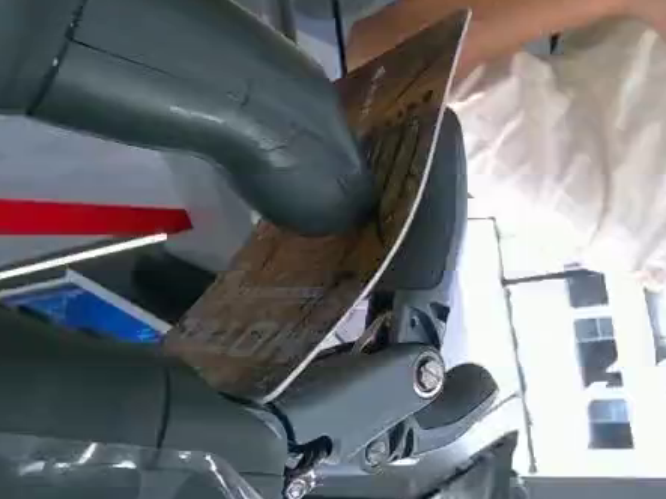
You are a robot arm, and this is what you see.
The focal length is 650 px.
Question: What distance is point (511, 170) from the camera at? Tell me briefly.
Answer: The camera is separated from point (511, 170) by 60.2 cm.

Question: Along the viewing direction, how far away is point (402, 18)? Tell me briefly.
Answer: Along the camera's viewing axis, point (402, 18) is 56.0 cm out.

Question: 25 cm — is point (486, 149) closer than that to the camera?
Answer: No.

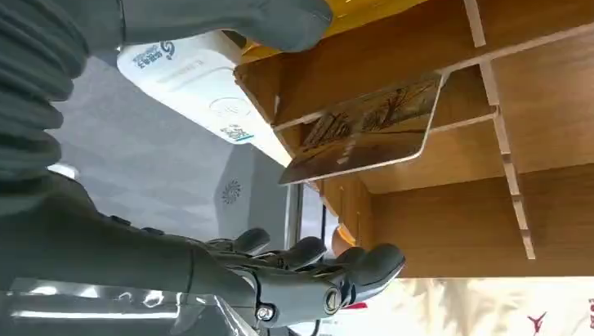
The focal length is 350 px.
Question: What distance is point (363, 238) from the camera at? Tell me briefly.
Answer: The camera is separated from point (363, 238) by 23.9 cm.

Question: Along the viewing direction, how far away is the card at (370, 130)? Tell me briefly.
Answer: Along the camera's viewing axis, the card at (370, 130) is 12.5 cm out.

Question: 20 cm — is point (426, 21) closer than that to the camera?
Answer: Yes.

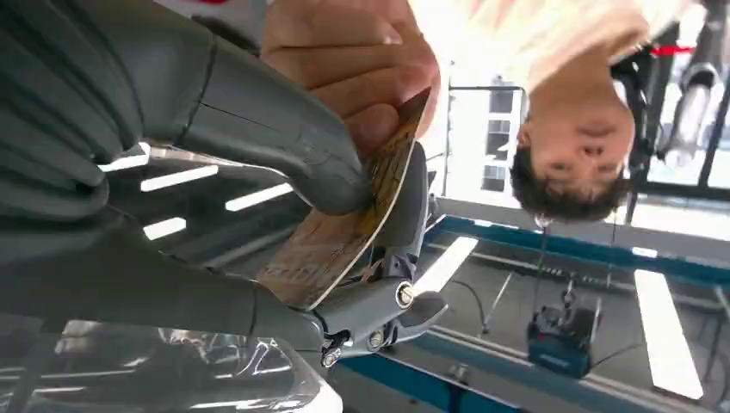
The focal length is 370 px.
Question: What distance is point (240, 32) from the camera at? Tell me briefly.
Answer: The camera is separated from point (240, 32) by 91.5 cm.

